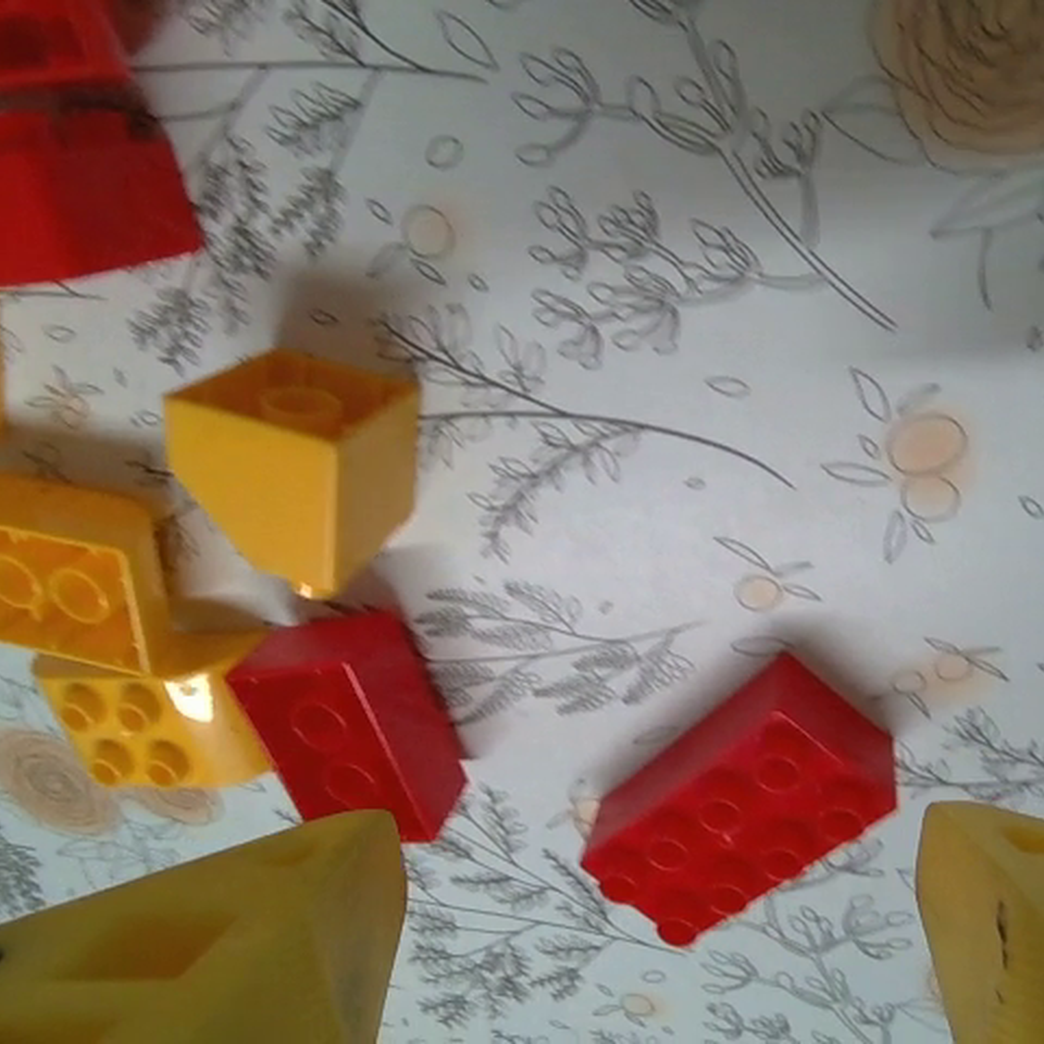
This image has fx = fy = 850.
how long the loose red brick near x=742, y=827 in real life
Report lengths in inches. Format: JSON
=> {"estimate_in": 2.5}
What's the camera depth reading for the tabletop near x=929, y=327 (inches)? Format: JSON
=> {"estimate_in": 5.4}
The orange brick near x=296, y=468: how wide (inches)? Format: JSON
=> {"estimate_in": 1.8}
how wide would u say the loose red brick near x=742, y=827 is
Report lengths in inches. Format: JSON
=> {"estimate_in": 1.4}
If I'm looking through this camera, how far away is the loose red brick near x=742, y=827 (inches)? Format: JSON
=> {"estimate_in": 6.5}
